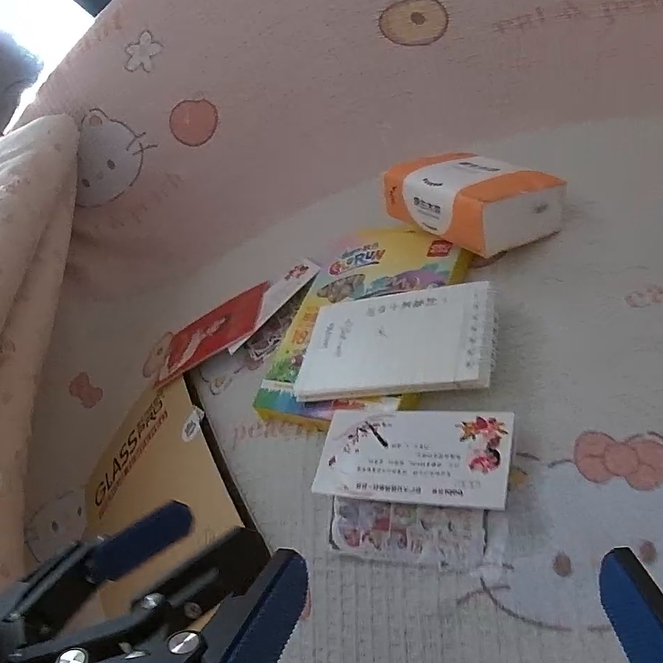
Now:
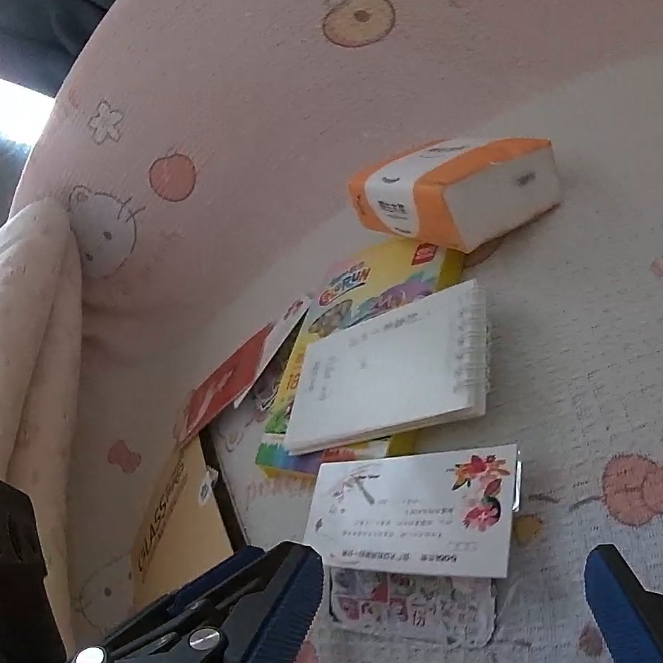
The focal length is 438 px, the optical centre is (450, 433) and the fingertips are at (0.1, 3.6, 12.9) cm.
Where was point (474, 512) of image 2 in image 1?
[478, 459]
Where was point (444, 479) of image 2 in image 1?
[452, 432]
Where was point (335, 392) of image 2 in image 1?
[351, 352]
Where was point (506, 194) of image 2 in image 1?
[525, 218]
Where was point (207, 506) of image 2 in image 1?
[193, 442]
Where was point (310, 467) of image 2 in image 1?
[316, 413]
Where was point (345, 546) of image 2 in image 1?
[360, 480]
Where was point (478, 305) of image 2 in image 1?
[490, 302]
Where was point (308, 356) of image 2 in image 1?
[321, 317]
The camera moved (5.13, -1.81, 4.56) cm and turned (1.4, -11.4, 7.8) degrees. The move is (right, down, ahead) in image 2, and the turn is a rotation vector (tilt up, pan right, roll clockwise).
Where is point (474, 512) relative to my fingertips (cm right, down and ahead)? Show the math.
Match in image 1: (478, 459)
Lens distortion: small
Without the rotation = (478, 459) rotated by (-1.4, 11.4, -7.8) degrees = (572, 461)
Disparity in x = 572 - 474 = 98 px
Pixels from centre = 572 - 450 = 122 px
Depth = (focal length * move right - pixels from centre * move ahead) / disparity = (438 * 5.13 - 122 * 4.56) / 98 = (2246.94 - 556.32) / 98 = 1690.62 / 98 = 17.3 cm
Right of the camera = (x - centre x) * depth / focal length = (474 - 450) * 17.3 / 438 = 0.9 cm
Down from the camera = (y - centre y) * depth / focal length = (512 - 433) * 17.3 / 438 = 3.1 cm
From the fingertips = (right, down, depth) - fingertips = (0.9, 3.1, 17.3) - (0.1, 3.6, 12.9) = (0.8, -0.5, 4.4) cm
Between the fingers? no
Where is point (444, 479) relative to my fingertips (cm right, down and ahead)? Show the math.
Match in image 1: (452, 432)
Lens distortion: small
Without the rotation = (452, 432) rotated by (-1.4, 11.4, -7.8) degrees = (541, 437)
Disparity in x = 541 - 444 = 97 px
Pixels from centre = 541 - 450 = 91 px
Depth = (focal length * move right - pixels from centre * move ahead) / disparity = (438 * 5.13 - 91 * 4.56) / 97 = (2246.94 - 414.96) / 97 = 1831.98 / 97 = 18.9 cm
Right of the camera = (x - centre x) * depth / focal length = (444 - 450) * 18.9 / 438 = -0.3 cm
Down from the camera = (y - centre y) * depth / focal length = (479 - 433) * 18.9 / 438 = 2.0 cm
From the fingertips = (right, down, depth) - fingertips = (-0.3, 2.0, 18.9) - (0.1, 3.6, 12.9) = (-0.4, -1.6, 6.0) cm
Between the fingers? no
